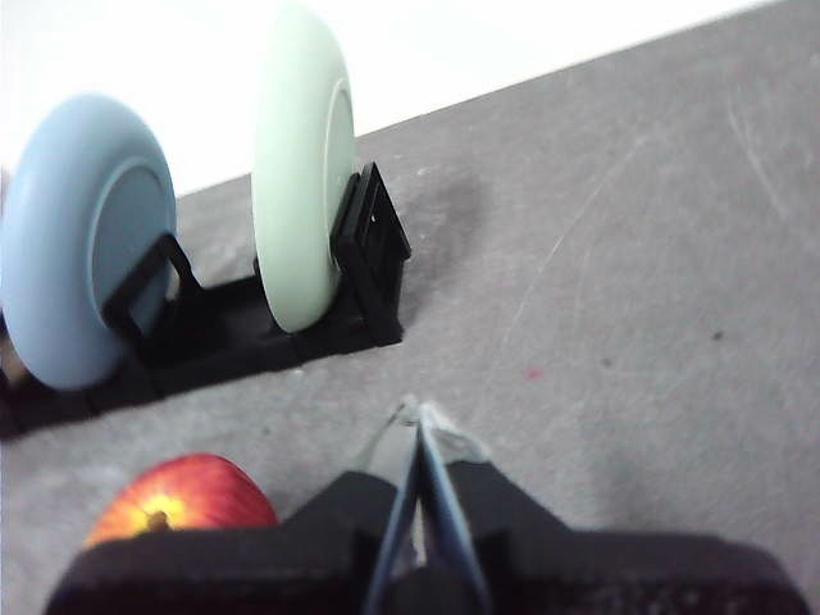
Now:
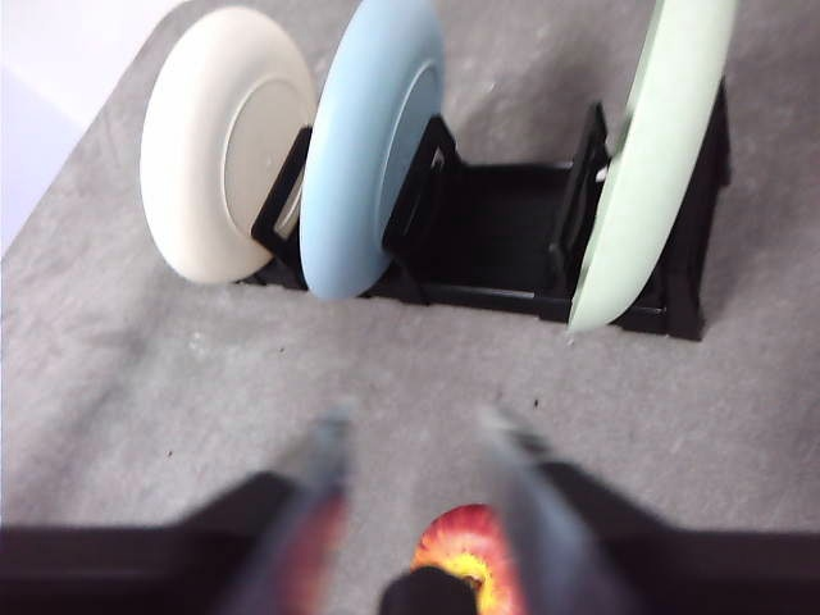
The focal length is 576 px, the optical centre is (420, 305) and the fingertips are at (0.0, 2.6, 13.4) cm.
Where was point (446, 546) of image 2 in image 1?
[136, 498]
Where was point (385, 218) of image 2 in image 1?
[103, 291]
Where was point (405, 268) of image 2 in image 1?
[134, 356]
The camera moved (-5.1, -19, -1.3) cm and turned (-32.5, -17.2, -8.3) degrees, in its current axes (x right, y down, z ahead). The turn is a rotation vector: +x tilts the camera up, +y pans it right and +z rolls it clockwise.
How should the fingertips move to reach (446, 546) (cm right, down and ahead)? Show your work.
Match in image 1: (136, 498)
Lens distortion: small
Without the rotation = (136, 498) rotated by (32.5, 17.2, 8.3) degrees = (334, 131)
Shift in y = 131 - 546 = -415 px
Pixels from centre = 131 - 305 = -174 px
Depth = (focal length * move down - pixels from centre * move ahead) / shift = (576 * (-19) - (-174) * (-1.3)) / (-415) = (-10944 - 226.2) / (-415) = -11170.2 / (-415) = 26.9 cm
Right of the camera = (x - centre x) * depth / focal length = (446 - 420) * 26.9 / 576 = 1.2 cm
Down from the camera = (y - centre y) * depth / focal length = (546 - 305) * 26.9 / 576 = 11.3 cm
Offset = (right, down, depth) - fingertips = (1.2, 11.3, 26.9) - (0.0, 2.6, 13.4) = (1.2, 8.7, 13.5) cm
Between the fingers? no
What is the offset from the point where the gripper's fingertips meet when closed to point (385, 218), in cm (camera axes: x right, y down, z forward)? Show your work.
Match in image 1: (103, 291)
Lens distortion: small
Without the rotation = (103, 291) rotated by (32.5, 17.2, 8.3) degrees = (294, -99)
Shift in y = -99 - 218 = -317 px
Pixels from centre = -99 - 305 = -404 px
Depth = (focal length * move down - pixels from centre * move ahead) / shift = (576 * (-19) - (-404) * (-1.3)) / (-317) = (-10944 - 525.2) / (-317) = -11469.2 / (-317) = 36.2 cm
Right of the camera = (x - centre x) * depth / focal length = (385 - 420) * 36.2 / 576 = -2.2 cm
Down from the camera = (y - centre y) * depth / focal length = (218 - 305) * 36.2 / 576 = -5.5 cm
Offset = (right, down, depth) - fingertips = (-2.2, -5.5, 36.2) - (0.0, 2.6, 13.4) = (-2.2, -8.1, 22.8) cm
Between the fingers? no
